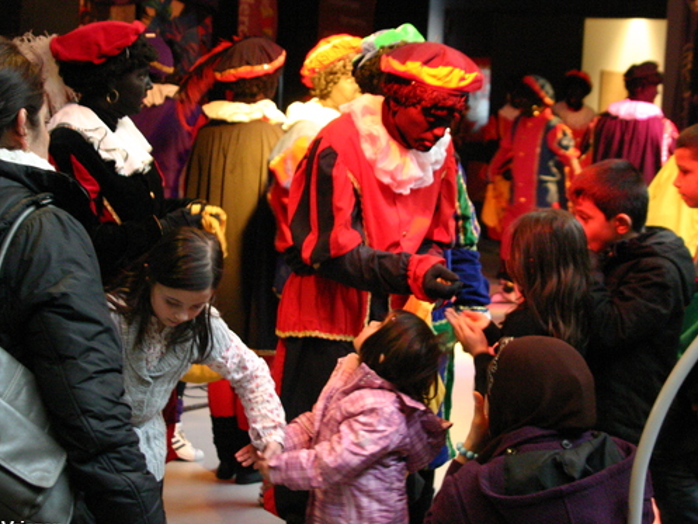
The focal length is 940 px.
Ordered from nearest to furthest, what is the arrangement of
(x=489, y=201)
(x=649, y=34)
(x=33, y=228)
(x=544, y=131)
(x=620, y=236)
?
(x=33, y=228)
(x=620, y=236)
(x=544, y=131)
(x=489, y=201)
(x=649, y=34)

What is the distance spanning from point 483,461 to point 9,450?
0.85m

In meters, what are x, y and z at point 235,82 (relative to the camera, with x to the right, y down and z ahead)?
(-0.46, -0.72, 3.79)

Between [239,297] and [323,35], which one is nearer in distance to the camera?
[239,297]

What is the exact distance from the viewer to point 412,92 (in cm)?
234

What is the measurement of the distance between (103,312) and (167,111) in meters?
3.13

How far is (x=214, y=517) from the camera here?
3230 mm

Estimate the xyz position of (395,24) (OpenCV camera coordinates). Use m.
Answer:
(0.47, -2.40, 9.50)

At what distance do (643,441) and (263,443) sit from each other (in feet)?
3.01

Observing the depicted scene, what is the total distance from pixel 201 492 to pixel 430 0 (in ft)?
25.2

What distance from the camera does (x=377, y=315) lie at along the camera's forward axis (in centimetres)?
249

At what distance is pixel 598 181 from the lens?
259 cm

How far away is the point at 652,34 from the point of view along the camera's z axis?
34.0 ft

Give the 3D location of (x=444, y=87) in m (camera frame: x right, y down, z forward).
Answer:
(0.24, -0.43, 2.32)

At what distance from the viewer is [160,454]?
81.4 inches

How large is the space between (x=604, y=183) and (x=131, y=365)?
1.38 meters

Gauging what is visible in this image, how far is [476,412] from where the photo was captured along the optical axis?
2011 mm

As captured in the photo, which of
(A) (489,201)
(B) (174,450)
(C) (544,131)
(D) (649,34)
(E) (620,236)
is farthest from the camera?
(D) (649,34)

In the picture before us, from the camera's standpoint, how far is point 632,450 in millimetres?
1742

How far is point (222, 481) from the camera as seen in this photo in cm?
358

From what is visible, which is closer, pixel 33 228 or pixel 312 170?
pixel 33 228

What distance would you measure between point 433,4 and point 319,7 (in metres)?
2.04

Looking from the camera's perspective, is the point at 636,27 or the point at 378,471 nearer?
the point at 378,471
